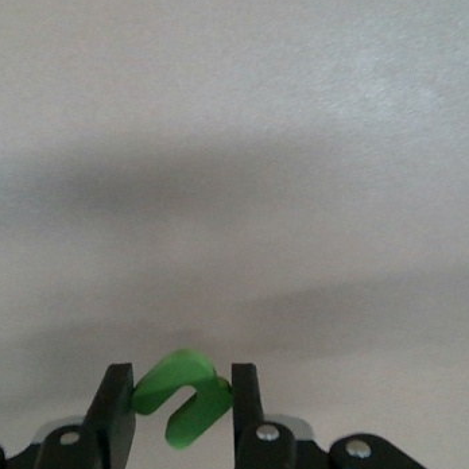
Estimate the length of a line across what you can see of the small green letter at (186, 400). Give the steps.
True size ≈ 2.2 cm
Edge pixels: (153, 366), (211, 425)
Apparent size = √((211 - 153)² + (425 - 366)²) = 83 px
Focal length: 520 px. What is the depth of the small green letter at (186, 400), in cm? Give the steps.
Depth = focal length × true size / apparent size = 520 × 2.2 / 83 = 13.8 cm
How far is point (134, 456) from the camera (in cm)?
21.5
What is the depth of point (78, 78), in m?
0.197
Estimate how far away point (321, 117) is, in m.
0.191
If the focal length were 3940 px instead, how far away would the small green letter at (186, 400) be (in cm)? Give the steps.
Depth = focal length × true size / apparent size = 3940 × 2.2 / 83 = 104.4 cm
